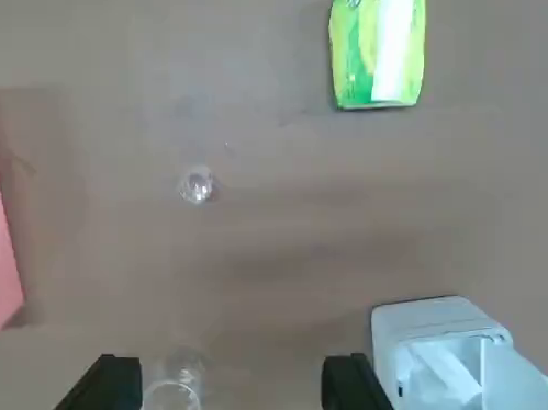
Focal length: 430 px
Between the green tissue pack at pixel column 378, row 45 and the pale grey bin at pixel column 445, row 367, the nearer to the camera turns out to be the green tissue pack.
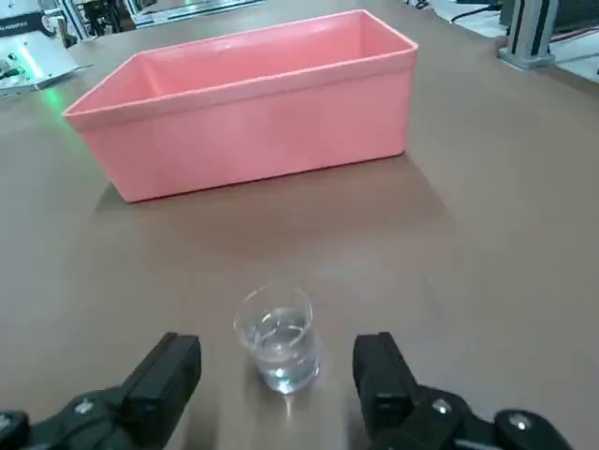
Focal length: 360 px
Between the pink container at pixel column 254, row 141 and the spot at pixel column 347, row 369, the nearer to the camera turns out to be the spot at pixel column 347, row 369.
